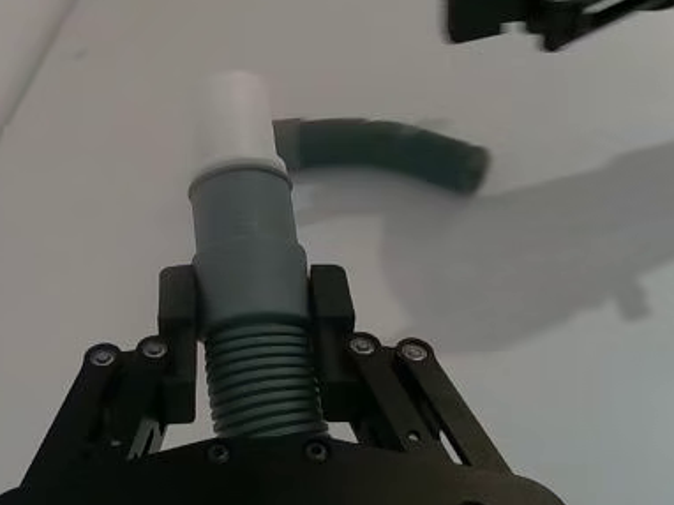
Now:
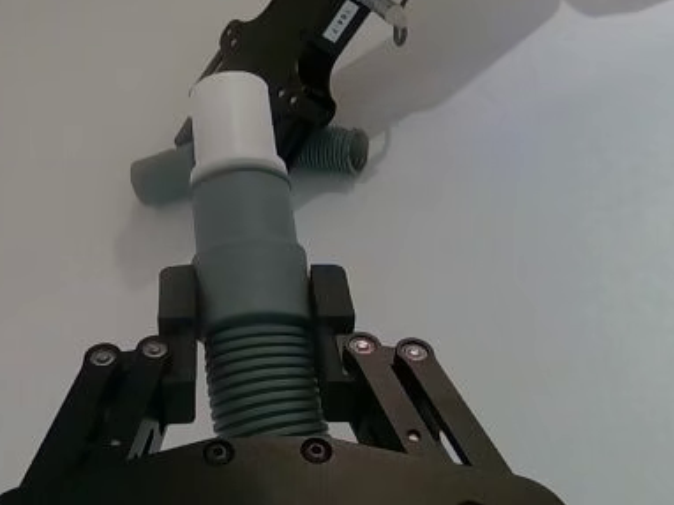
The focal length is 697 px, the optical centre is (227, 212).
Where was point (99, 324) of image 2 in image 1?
hidden
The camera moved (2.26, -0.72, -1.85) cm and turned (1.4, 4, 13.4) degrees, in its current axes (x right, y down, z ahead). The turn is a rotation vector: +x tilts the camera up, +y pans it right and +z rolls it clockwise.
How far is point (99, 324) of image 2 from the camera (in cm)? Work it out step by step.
In image 1: hidden, so can't triangulate
Depth ≈ 33.5 cm
